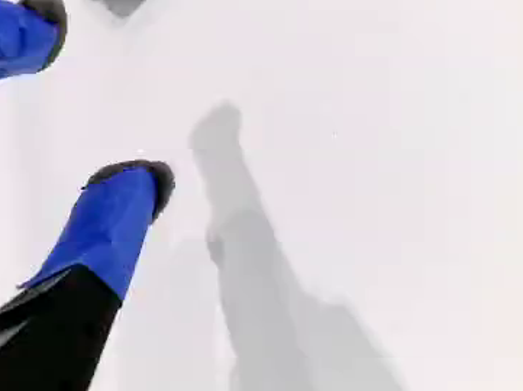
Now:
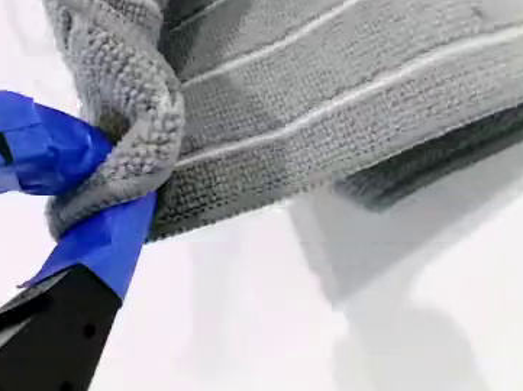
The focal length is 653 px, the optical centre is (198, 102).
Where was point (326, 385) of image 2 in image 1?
[116, 123]
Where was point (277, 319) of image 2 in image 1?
[89, 60]
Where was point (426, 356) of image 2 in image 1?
[203, 58]
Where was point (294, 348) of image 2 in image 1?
[98, 89]
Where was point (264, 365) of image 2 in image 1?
[72, 117]
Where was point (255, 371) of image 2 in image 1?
[65, 126]
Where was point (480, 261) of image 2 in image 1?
out of view
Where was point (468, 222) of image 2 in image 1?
out of view
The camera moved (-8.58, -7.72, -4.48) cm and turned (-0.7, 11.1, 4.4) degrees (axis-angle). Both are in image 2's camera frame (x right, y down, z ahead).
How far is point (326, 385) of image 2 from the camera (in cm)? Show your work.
Match in image 1: (116, 123)
Lens distortion: small
Without the rotation = (116, 123) rotated by (0.7, -11.1, -4.4) degrees = (-16, 127)
Parallax in x = -16 - 326 = -342 px
Pixels from centre = -16 - 198 = -214 px
Depth = (focal length * move right - pixels from centre * move ahead) / parallax = (653 * (-8.58) - (-214) * (-4.48)) / (-342) = (-5602.74 - 958.72) / (-342) = -6561.46 / (-342) = 19.2 cm
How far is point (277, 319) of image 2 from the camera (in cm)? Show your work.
Match in image 1: (89, 60)
Lens distortion: small
Without the rotation = (89, 60) rotated by (0.7, -11.1, -4.4) degrees = (-51, 63)
Parallax in x = -51 - 277 = -328 px
Pixels from centre = -51 - 198 = -249 px
Depth = (focal length * move right - pixels from centre * move ahead) / parallax = (653 * (-8.58) - (-249) * (-4.48)) / (-328) = (-5602.74 - 1115.52) / (-328) = -6718.26 / (-328) = 20.5 cm
